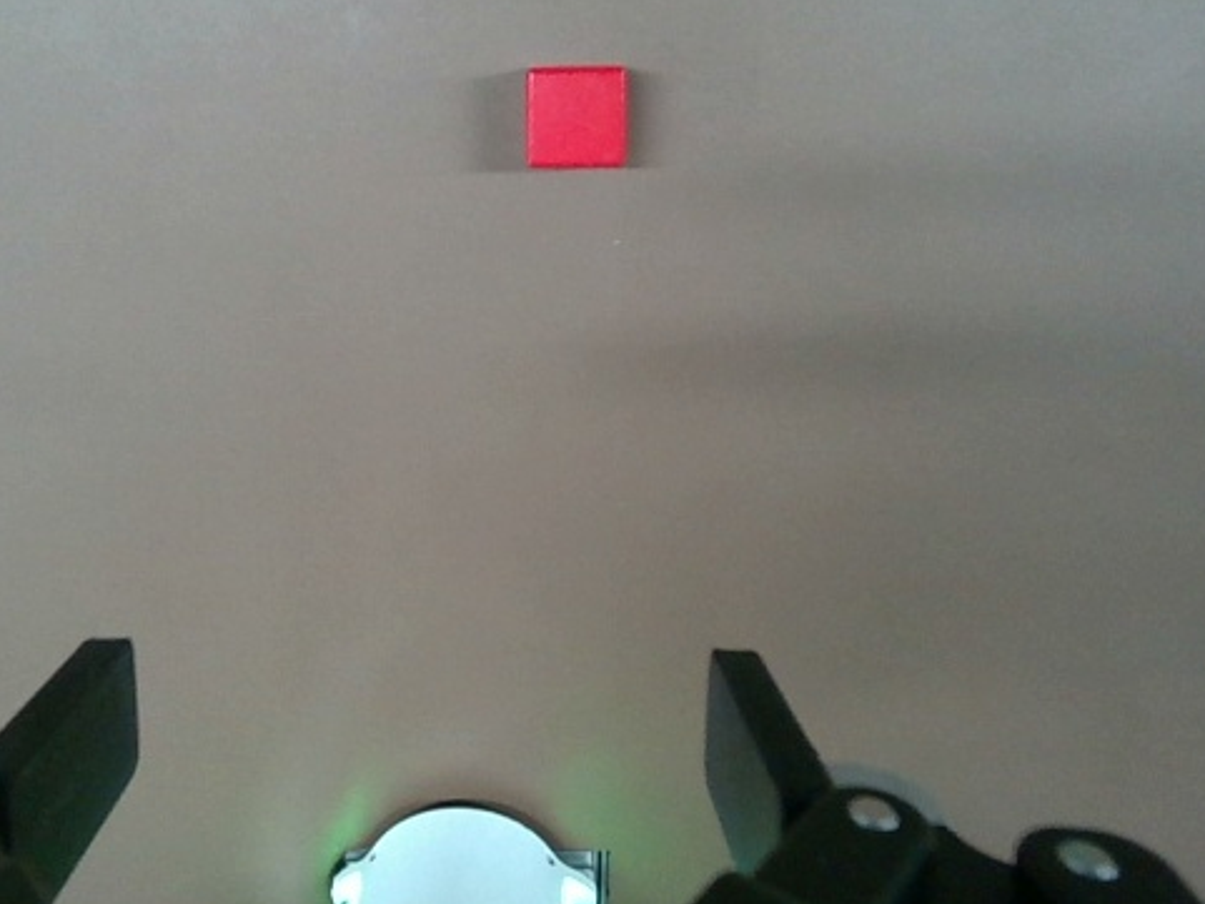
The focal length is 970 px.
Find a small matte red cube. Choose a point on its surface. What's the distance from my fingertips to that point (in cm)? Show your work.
Where the fingertips would meet: pixel (422, 708), depth ≈ 16.4 cm
Small matte red cube: pixel (572, 103), depth ≈ 49.2 cm
Forward = object depth − fingertip depth = 49.2 − 16.4 = 32.8 cm
Right of the fingertips ≈ 5.6 cm
Down from the fingertips ≈ -18.2 cm
Straight-line distance = √(forward² + right² + down²) = √(32.8² + 5.6² + (-18.2)²) = 37.9 cm
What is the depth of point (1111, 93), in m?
0.520
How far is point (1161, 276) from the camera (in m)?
0.546
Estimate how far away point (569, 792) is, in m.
0.667
